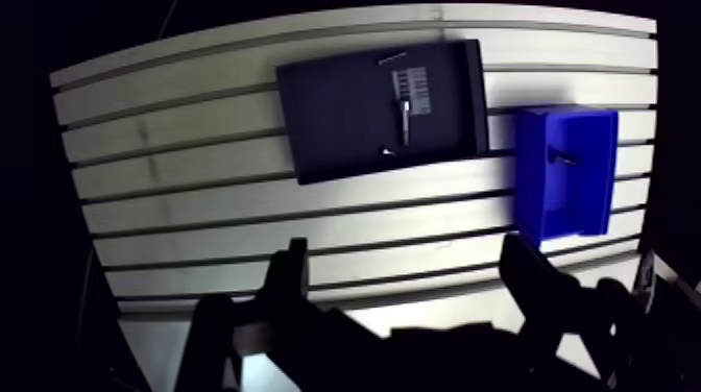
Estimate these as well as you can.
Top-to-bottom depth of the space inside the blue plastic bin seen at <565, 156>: 67 millimeters
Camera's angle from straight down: 20 degrees
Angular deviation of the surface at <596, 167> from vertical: 3 degrees
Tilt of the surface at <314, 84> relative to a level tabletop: 1 degree
